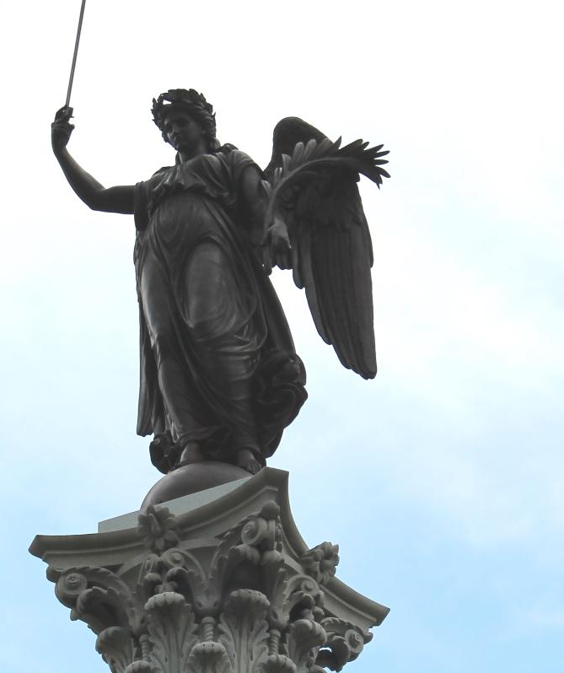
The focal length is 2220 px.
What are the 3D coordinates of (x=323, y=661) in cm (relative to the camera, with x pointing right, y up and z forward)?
(24, -186, 1265)

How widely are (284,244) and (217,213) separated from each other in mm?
804

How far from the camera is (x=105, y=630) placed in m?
12.2

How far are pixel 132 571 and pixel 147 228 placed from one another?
8.91 ft

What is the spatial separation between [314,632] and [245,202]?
312 cm

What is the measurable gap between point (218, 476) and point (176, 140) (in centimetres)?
257

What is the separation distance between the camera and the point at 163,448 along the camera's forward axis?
13.6 m

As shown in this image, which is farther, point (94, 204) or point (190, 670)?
point (94, 204)

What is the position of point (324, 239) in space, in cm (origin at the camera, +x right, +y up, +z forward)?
(27, 61, 1398)

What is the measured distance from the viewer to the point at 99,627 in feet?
40.4

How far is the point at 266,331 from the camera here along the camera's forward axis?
1369cm

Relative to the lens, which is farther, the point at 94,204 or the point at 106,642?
the point at 94,204

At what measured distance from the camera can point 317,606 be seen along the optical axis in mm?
12293

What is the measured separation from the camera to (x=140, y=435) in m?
13.9

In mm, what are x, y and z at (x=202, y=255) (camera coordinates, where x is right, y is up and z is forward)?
(-491, 499, 13731)

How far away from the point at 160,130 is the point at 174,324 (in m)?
1.53

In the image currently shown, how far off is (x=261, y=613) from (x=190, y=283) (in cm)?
252

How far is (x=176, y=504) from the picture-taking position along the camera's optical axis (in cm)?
1248

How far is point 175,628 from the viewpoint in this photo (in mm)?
11978

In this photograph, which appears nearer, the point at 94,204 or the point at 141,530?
the point at 141,530

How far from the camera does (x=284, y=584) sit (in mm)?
12174
